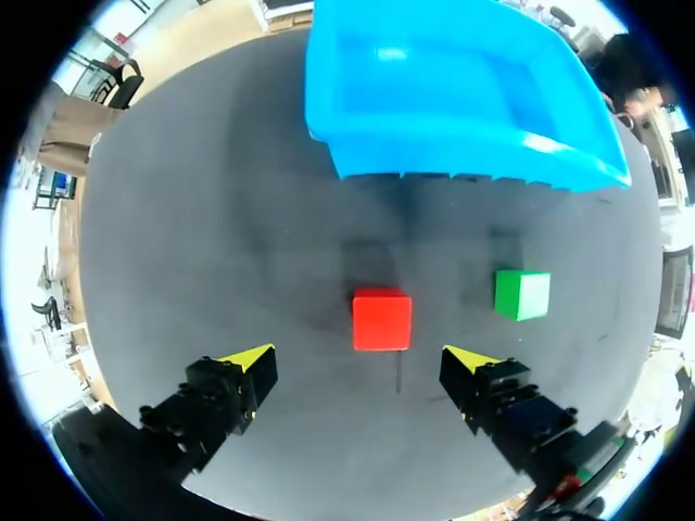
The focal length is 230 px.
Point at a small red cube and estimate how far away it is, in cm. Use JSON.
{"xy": [382, 312], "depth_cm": 11.3}
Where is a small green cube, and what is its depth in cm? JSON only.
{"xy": [522, 292], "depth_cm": 11.1}
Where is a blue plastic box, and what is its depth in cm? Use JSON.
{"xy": [452, 87], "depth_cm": 12.5}
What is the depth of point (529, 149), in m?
0.067
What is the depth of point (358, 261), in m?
0.139
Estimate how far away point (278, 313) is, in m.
0.142
